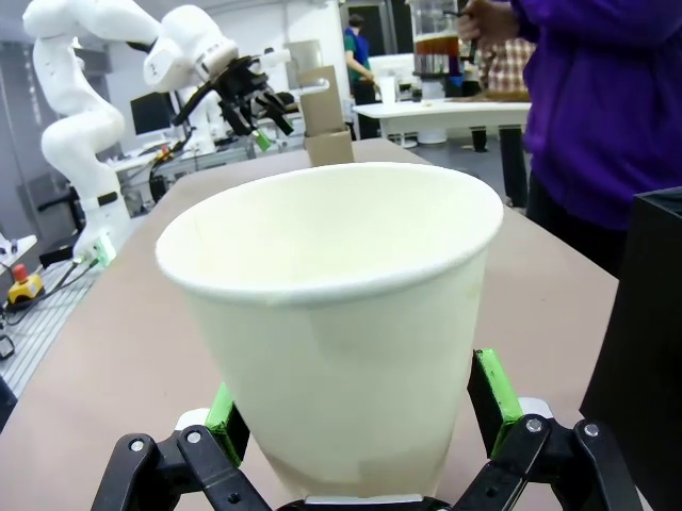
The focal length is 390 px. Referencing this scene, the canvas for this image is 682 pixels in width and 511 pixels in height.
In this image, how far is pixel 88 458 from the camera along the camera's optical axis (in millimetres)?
214

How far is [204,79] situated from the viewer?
2.069ft

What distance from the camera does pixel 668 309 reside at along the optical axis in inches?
5.00

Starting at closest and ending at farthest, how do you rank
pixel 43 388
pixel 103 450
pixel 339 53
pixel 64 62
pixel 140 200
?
pixel 103 450, pixel 43 388, pixel 64 62, pixel 140 200, pixel 339 53

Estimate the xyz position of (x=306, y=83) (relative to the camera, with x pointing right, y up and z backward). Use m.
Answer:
(-0.072, 0.376, -0.743)

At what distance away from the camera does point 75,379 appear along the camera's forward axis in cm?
29.6

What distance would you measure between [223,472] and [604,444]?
0.095m

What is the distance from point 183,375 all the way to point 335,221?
230 mm

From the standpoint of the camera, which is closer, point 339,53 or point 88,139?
point 88,139

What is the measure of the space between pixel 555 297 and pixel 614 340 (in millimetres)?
155

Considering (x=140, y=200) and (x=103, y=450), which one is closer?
(x=103, y=450)

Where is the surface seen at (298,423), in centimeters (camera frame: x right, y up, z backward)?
(-1.0, -3.6, -8.4)

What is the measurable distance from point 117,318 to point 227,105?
1.406 feet

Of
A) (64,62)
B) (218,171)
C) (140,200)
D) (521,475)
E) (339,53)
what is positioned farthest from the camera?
(339,53)

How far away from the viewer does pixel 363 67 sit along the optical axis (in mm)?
4051

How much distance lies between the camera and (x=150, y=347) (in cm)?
33.3

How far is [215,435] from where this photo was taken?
0.314ft

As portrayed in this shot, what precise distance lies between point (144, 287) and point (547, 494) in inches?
18.40

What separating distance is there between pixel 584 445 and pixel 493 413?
0.032 meters

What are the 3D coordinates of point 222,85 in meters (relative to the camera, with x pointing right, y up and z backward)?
(-0.212, 0.319, -0.618)

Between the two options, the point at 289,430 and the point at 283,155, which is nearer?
the point at 289,430

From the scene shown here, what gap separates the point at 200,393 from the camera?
274 mm

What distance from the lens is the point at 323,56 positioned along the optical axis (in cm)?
570.8
